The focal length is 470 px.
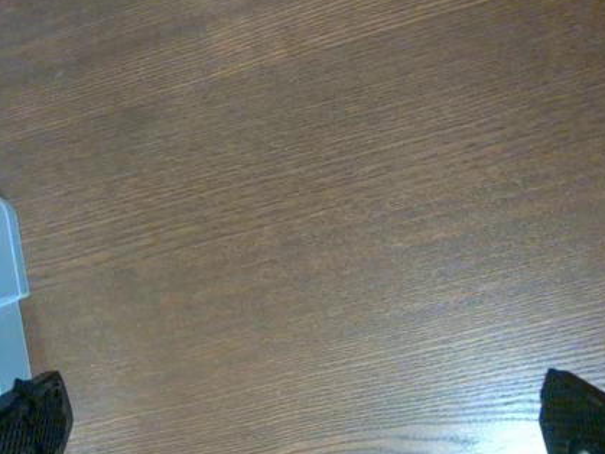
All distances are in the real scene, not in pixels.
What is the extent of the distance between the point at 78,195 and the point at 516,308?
301 millimetres

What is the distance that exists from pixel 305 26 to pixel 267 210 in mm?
126

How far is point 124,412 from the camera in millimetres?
313

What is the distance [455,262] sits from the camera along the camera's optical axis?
0.999 ft

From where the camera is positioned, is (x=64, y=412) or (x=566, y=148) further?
(x=566, y=148)

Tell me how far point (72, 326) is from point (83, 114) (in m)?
0.146

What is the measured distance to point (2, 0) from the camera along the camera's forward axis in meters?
0.327

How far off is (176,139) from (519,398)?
281 millimetres

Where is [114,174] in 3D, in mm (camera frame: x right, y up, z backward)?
(-129, 36, -319)

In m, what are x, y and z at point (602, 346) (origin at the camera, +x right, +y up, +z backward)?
(0.191, -0.076, -0.298)

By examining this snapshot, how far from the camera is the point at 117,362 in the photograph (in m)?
0.315

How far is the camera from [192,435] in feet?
1.019

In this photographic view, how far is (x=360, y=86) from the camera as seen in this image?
1.022 feet

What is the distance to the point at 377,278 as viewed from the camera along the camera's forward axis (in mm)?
307

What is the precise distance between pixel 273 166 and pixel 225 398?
0.157m

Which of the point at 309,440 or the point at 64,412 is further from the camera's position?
the point at 309,440

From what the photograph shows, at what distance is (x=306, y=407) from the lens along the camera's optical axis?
30.7cm

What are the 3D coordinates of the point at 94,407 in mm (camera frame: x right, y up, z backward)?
(-141, -122, -315)

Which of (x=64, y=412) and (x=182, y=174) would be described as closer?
(x=64, y=412)

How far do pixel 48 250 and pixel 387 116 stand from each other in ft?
0.816

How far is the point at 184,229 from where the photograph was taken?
1.033 ft
